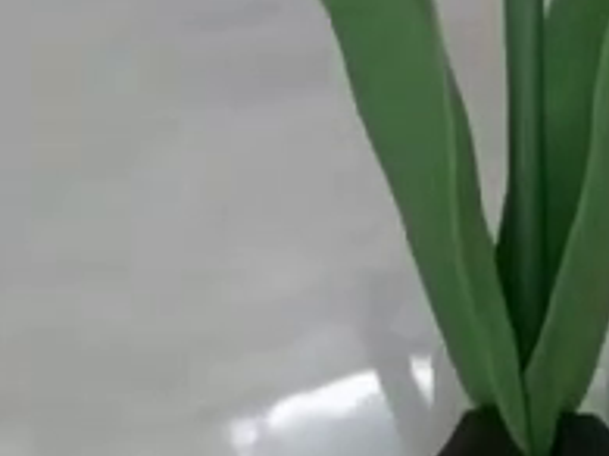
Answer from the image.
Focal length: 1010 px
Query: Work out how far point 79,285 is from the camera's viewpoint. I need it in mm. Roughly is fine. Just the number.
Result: 190
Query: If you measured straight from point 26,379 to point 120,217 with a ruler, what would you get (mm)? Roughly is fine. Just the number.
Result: 34
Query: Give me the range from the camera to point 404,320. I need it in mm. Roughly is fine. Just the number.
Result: 184
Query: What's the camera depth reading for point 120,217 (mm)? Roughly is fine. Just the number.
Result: 194
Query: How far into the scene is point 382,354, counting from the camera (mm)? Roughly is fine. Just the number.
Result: 182
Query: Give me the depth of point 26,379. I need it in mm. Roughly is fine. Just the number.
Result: 185
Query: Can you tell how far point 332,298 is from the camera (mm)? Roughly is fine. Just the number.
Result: 186
